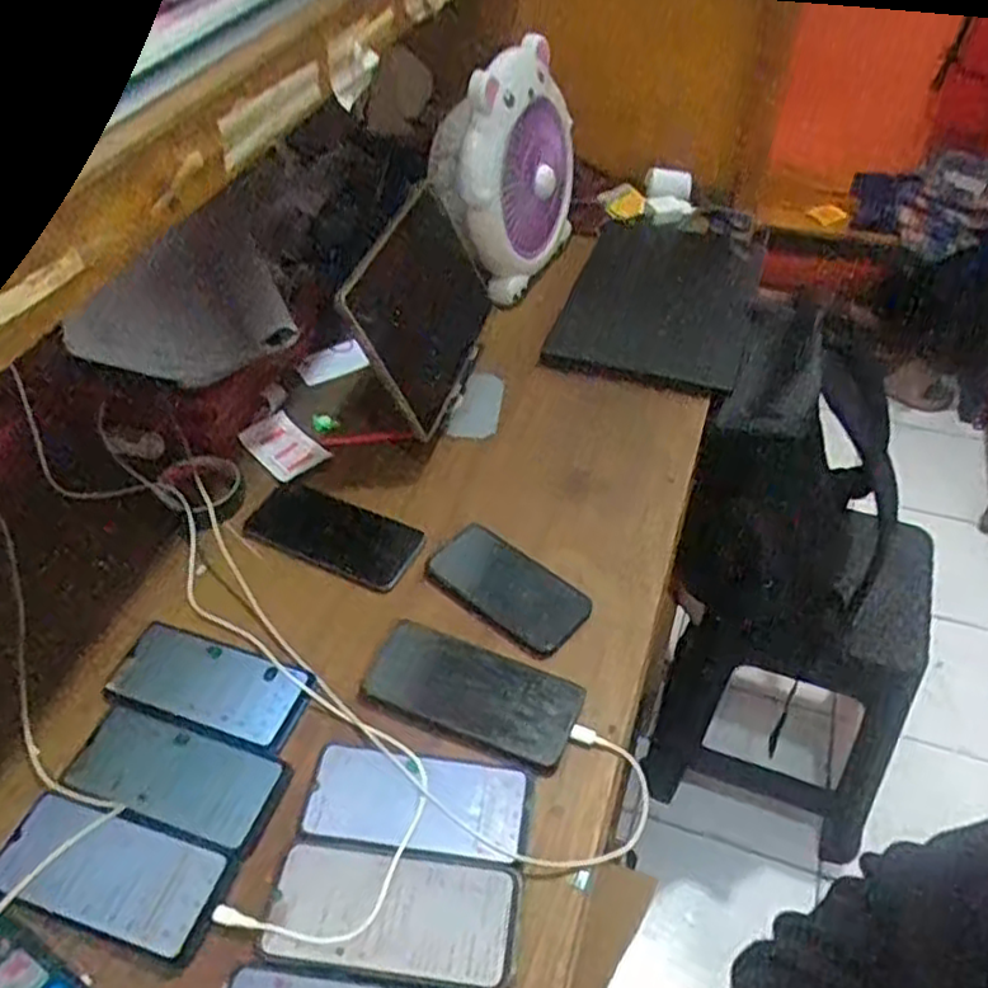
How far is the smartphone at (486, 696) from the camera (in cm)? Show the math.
Edge pixels: (374, 656), (570, 734)
True size parallel to the image plane ≈ 16.9 cm
Size in pixels = √((570 - 374)² + (734 - 656)²) = 211 px
Focal length ≈ 850 px
Depth = focal length · true size / size in pixels = 850 · 16.9 / 211 = 68.1 cm
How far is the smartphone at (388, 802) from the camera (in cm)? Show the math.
Edge pixels: (310, 790), (526, 820)
True size parallel to the image plane ≈ 16.1 cm
Size in pixels = √((526 - 310)² + (820 - 790)²) = 218 px
Depth = focal length · true size / size in pixels = 850 · 16.1 / 218 = 62.8 cm
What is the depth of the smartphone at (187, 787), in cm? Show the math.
Edge pixels: (90, 739), (264, 811)
True size parallel to the image plane ≈ 14.0 cm
Size in pixels = √((264 - 90)² + (811 - 739)²) = 188 px
Depth = focal length · true size / size in pixels = 850 · 14.0 / 188 = 63.3 cm
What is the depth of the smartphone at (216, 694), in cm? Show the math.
Edge pixels: (126, 656), (296, 716)
True size parallel to the image plane ≈ 14.7 cm
Size in pixels = √((296 - 126)² + (716 - 656)²) = 180 px
Depth = focal length · true size / size in pixels = 850 · 14.7 / 180 = 69.4 cm
